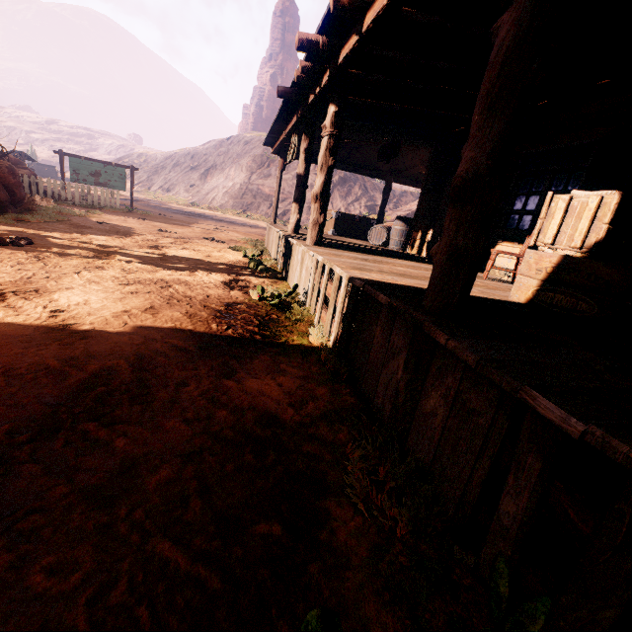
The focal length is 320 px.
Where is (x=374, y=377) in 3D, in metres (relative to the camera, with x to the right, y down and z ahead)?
(0.50, 0.53, 2.71)

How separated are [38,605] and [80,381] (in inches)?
61.2

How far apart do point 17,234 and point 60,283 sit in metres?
4.14

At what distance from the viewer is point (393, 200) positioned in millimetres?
47875

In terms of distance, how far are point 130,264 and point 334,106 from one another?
15.4ft

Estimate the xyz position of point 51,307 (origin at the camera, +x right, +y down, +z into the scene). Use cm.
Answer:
(-296, -9, 354)

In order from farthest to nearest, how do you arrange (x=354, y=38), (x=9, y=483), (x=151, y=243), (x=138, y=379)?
(x=151, y=243) > (x=354, y=38) > (x=138, y=379) > (x=9, y=483)

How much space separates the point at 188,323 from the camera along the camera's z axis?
3.83 m

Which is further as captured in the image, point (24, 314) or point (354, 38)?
point (354, 38)

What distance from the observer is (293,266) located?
6.50m

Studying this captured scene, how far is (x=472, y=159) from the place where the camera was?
1898mm

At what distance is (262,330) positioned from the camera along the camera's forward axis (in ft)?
13.2

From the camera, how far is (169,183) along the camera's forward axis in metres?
54.4

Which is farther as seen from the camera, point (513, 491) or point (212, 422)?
point (212, 422)

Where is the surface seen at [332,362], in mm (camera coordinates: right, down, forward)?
(167, 481, 3242)

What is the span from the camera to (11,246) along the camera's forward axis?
18.7 ft

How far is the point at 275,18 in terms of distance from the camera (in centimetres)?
6619

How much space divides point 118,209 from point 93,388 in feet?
53.1

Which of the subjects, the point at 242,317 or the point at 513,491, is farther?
the point at 242,317

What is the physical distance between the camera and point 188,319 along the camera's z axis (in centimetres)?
393

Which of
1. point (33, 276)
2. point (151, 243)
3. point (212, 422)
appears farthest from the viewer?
point (151, 243)

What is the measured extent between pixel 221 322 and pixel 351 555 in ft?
10.1

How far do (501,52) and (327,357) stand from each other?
275cm
